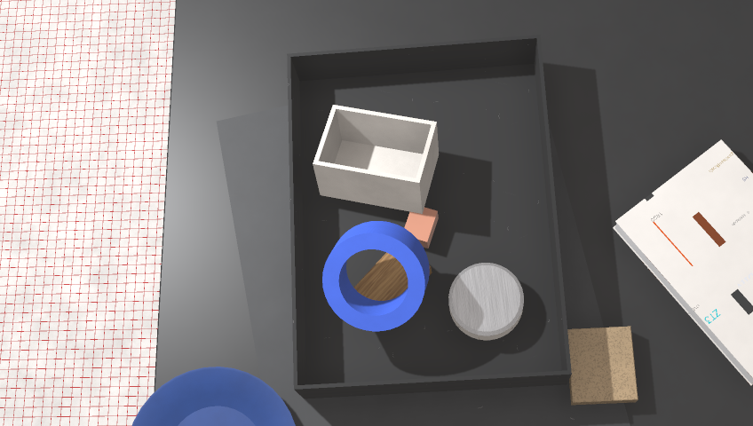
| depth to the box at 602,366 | 1.27 meters |
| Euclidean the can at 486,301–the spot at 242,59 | 0.45 meters |
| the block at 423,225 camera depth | 1.33 meters |
